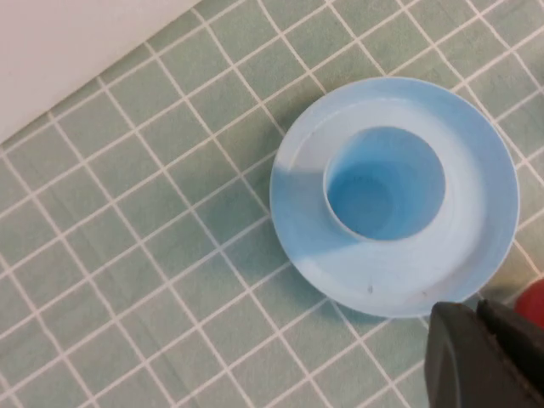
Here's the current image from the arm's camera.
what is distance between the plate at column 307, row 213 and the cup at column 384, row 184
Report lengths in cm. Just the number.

6.8

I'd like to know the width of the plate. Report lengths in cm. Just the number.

19.8

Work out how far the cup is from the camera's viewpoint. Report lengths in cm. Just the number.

42.1

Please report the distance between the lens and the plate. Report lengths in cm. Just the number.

41.8

